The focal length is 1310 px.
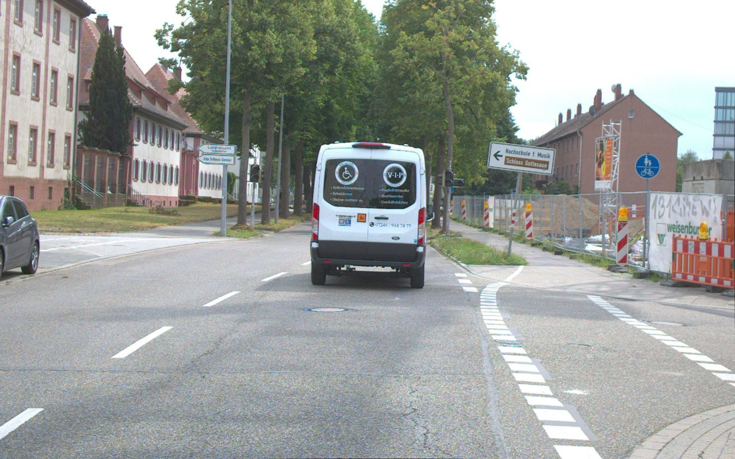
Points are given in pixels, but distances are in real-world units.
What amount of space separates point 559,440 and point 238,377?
3.46 m

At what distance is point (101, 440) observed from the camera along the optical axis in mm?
8096

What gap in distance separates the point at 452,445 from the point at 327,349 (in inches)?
198

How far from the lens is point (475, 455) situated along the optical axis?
7886 mm

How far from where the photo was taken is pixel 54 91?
68.4 meters

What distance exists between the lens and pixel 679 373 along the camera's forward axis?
41.1 feet

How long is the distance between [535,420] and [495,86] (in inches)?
2284

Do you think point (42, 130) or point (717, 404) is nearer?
point (717, 404)

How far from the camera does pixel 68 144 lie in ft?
235

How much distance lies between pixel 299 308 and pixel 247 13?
34051mm

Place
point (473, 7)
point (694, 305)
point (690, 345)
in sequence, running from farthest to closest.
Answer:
point (473, 7), point (694, 305), point (690, 345)

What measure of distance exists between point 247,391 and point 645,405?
3082 mm

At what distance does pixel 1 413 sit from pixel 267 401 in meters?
1.88

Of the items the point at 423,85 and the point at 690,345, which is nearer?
the point at 690,345

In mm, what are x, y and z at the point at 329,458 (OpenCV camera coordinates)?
(-206, 1350, 7636)

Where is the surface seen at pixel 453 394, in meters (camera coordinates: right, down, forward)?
(0.70, 1.33, 10.30)

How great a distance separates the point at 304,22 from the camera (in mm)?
53171

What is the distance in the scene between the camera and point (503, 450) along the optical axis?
799cm

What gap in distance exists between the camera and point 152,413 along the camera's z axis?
9.09 metres

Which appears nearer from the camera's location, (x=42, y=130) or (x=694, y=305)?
(x=694, y=305)

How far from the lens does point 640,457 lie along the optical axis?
806cm

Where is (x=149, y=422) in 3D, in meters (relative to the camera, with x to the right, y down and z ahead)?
(-1.45, 1.31, 8.79)

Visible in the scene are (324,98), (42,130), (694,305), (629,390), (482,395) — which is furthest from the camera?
(324,98)
